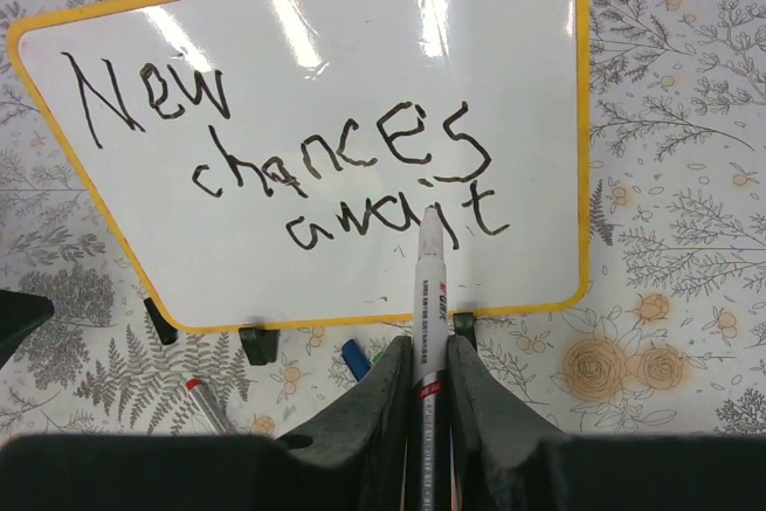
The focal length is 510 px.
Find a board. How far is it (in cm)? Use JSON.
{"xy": [400, 59], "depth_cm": 24.8}
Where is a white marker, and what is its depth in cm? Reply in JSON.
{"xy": [428, 281], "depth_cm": 15.4}
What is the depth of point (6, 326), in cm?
34.0
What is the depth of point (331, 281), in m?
0.333
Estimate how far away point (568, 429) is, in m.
0.326
